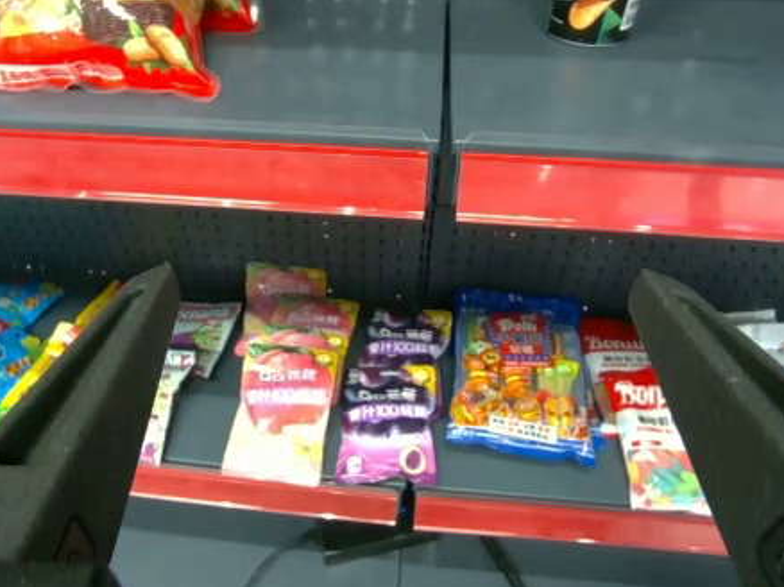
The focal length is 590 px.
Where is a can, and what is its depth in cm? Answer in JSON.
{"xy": [573, 24], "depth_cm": 44.7}
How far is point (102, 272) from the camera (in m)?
0.852
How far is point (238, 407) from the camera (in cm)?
69.4
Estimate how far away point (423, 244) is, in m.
0.767
